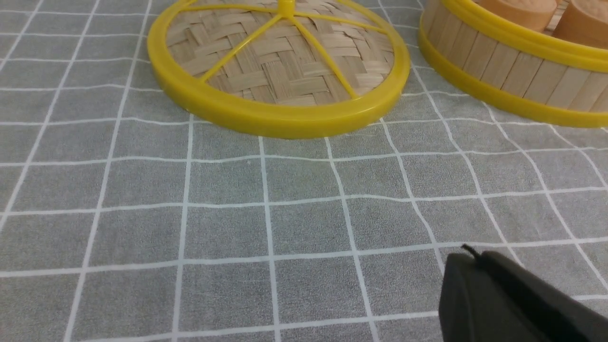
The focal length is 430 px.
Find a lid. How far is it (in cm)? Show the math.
Pixel: (280, 61)
Endpoints: (154, 69), (409, 69)
Span in pixels = 409 - 154 = 255 px
Real span ≈ 20.6 cm
Distance = focal length × real span / span in pixels = 430 × 20.6 / 255 = 34.7 cm
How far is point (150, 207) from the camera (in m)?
0.247
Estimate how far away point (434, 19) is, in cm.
39.2
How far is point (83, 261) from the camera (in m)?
0.218
